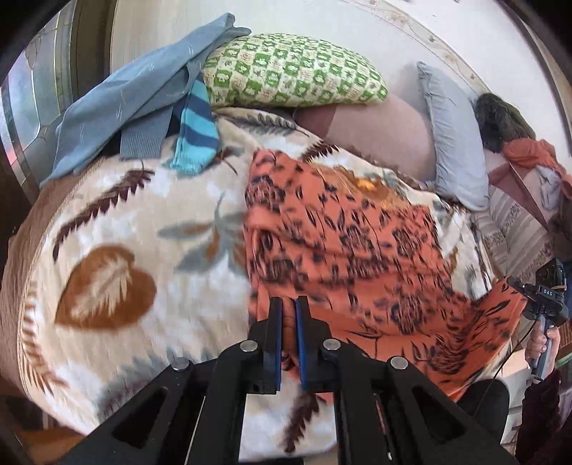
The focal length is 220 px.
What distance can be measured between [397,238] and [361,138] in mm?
383

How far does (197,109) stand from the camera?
36.0cm

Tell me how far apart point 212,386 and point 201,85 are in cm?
50.3

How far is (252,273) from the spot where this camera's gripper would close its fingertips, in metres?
0.141

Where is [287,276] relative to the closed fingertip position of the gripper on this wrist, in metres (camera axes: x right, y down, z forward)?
(0.003, 0.003, 0.143)

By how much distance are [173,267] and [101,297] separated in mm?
107

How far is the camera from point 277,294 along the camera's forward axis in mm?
251

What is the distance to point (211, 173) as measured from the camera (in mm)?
351

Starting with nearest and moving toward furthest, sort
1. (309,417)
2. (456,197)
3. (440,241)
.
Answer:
(309,417), (440,241), (456,197)

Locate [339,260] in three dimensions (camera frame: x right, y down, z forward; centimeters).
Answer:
(8.2, 2.3, 32.4)

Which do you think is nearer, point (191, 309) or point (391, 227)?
point (191, 309)

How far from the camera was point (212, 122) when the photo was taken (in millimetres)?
390

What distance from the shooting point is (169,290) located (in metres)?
0.230

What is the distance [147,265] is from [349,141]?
0.632 m

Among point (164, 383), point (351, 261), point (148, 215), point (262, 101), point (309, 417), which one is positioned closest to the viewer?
point (164, 383)

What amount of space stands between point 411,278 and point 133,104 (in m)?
0.600

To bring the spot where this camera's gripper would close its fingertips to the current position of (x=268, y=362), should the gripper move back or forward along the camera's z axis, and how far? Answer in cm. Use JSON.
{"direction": "back", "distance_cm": 5.4}

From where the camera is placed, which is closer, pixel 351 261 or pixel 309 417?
pixel 309 417

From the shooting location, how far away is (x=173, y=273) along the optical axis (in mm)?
243

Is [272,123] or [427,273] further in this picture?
[272,123]

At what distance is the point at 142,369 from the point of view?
173 millimetres

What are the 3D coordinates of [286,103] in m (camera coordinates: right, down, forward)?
(0.004, -0.355, 0.464)

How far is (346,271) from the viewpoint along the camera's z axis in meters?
0.315

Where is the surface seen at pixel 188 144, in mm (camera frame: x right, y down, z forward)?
(-187, -197, 364)

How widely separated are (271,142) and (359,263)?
1.077 ft

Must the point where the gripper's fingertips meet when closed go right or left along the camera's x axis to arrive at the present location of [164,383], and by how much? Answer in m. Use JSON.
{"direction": "left", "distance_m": 0.041}

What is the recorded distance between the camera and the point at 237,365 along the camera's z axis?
2.65 inches
